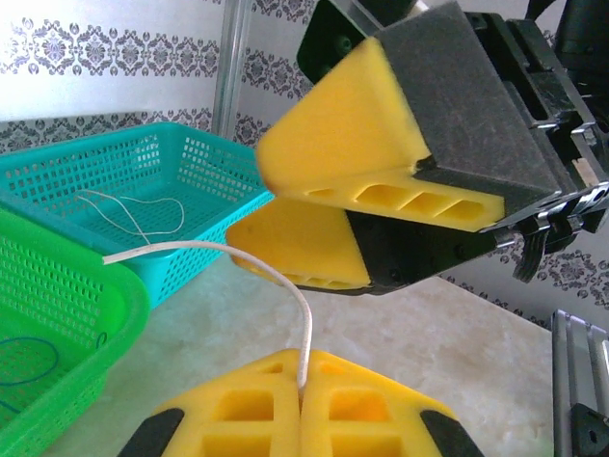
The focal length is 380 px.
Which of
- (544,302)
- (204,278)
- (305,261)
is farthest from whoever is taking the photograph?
(544,302)

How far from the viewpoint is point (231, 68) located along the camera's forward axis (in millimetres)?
776

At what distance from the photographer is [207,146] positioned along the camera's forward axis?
25.38 inches

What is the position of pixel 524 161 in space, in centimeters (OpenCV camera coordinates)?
(5.0, -1.5, 8.7)

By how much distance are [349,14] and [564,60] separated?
0.306ft

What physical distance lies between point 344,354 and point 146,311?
229 mm

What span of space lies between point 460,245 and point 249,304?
351 millimetres

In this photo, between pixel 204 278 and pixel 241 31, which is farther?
pixel 241 31

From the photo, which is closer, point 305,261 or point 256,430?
point 256,430

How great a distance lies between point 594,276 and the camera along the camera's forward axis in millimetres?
575

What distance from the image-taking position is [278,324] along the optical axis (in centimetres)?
44.2

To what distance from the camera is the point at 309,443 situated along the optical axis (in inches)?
2.22

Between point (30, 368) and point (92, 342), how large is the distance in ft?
0.168

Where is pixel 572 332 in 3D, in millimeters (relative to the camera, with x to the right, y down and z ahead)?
(404, 156, 570)

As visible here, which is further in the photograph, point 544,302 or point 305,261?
point 544,302

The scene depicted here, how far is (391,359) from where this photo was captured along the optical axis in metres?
0.435

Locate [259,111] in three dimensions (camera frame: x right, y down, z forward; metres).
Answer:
(-0.095, -0.247, 0.800)

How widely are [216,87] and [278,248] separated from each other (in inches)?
28.97

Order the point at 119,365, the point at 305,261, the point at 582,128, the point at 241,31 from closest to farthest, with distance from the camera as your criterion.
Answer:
the point at 582,128 → the point at 305,261 → the point at 119,365 → the point at 241,31

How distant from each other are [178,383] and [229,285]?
6.10 inches

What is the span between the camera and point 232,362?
379mm

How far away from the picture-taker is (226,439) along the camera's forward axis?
5.9 centimetres

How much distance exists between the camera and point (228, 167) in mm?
639
